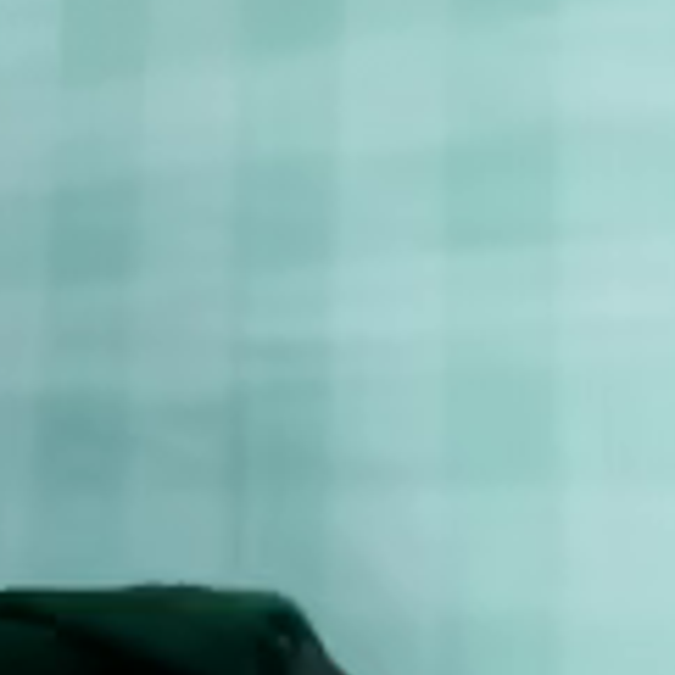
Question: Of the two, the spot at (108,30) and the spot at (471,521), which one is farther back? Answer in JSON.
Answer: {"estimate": "spot at (108,30)"}

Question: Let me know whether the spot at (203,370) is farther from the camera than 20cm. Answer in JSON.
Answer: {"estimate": true}

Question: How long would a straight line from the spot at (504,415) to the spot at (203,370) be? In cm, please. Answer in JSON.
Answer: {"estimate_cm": 11.1}

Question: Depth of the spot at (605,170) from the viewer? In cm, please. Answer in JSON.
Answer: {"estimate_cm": 43.7}

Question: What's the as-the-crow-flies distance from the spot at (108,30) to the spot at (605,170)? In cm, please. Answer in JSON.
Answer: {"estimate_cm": 20.2}

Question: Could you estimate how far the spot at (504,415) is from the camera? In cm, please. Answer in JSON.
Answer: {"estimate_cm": 43.0}

